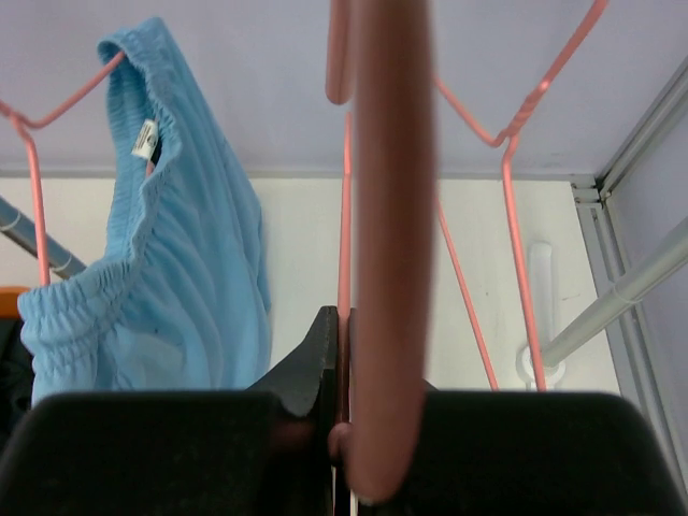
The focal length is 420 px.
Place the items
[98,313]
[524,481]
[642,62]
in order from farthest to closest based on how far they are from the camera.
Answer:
1. [642,62]
2. [98,313]
3. [524,481]

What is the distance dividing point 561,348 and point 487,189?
328 mm

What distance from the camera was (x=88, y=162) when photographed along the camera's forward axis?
76.3 centimetres

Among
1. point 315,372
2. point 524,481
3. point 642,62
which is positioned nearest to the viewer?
point 524,481

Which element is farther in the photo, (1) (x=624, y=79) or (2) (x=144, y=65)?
(1) (x=624, y=79)

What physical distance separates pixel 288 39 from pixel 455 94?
242mm

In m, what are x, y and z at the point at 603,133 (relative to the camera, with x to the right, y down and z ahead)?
(0.397, -0.201, 0.648)

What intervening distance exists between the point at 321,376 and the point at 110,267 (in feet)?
0.688

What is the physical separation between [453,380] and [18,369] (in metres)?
0.529

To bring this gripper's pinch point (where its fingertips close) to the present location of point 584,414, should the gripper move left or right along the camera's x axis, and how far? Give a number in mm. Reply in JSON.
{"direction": "right", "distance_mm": 20}

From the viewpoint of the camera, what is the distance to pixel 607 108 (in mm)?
605

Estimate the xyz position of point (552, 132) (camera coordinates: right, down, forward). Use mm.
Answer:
(317, -202, 651)

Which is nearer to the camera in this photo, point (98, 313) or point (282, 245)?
point (98, 313)

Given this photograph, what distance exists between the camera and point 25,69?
23.31 inches

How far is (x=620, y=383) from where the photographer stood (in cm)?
56.1

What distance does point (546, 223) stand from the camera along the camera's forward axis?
0.674 metres

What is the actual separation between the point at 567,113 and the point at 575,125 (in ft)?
0.101

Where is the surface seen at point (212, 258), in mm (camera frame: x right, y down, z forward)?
(-143, -4, 442)

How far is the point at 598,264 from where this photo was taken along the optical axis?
645 millimetres

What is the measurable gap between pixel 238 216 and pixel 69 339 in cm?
31.0

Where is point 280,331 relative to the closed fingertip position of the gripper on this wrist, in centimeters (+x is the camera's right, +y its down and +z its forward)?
(-9.7, 8.0, 46.0)

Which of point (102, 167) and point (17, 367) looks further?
point (102, 167)

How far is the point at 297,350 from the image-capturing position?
3.98 inches

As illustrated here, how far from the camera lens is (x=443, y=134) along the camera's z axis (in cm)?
66.7

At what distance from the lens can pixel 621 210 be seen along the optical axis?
2.258 ft

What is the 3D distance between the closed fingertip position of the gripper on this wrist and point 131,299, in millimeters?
203

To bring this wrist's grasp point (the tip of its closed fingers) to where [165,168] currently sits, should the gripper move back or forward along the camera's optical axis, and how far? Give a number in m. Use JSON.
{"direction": "forward", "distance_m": 0.162}
